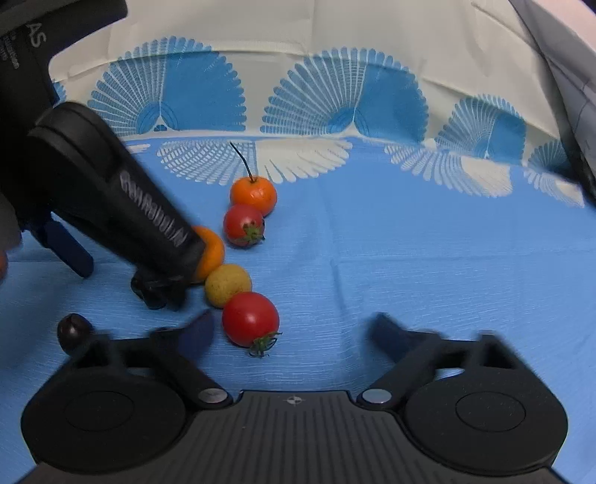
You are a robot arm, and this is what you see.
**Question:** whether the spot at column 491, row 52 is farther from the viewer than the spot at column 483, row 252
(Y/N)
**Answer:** Y.

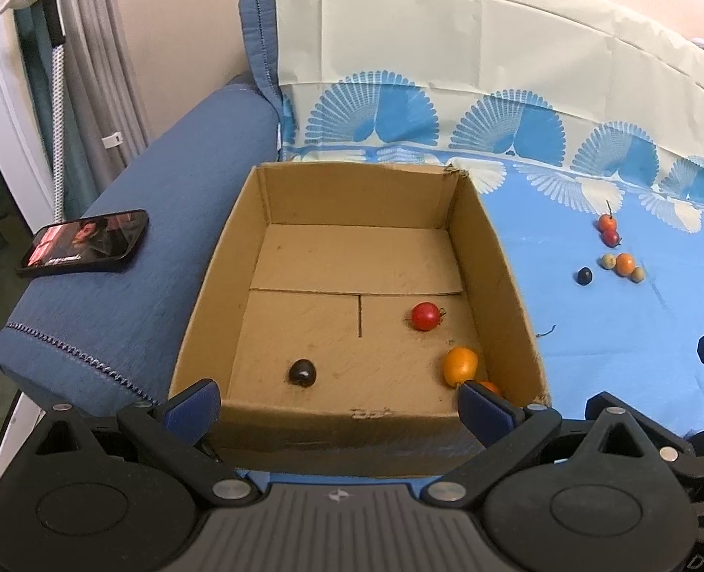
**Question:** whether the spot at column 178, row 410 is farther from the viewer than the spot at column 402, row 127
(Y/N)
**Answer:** N.

